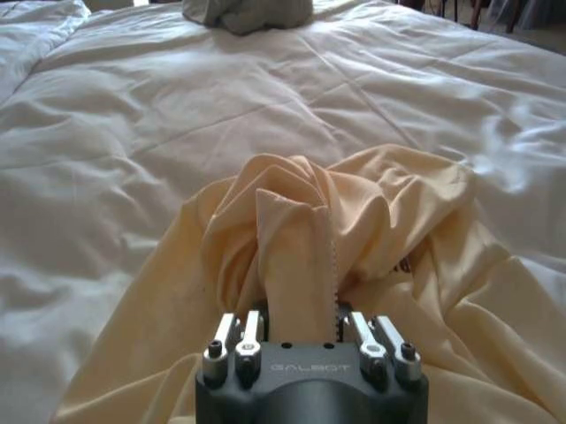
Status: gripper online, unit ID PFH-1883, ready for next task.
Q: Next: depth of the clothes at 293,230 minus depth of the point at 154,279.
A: -5.0 cm
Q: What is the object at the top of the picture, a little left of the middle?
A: It is a crumpled piece of grey fabric lying on the bed.
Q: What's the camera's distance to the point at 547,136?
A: 35.8 cm
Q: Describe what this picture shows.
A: A robot gripper is holding a bunched-up pale yellow garment over a bed with white, wrinkled bedding, with a grey piece of fabric lying farther back.
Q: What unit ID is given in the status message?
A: The unit ID is PFH-1883.
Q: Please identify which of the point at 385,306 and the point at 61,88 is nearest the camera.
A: the point at 385,306
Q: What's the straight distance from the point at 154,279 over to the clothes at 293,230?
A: 13.2 cm
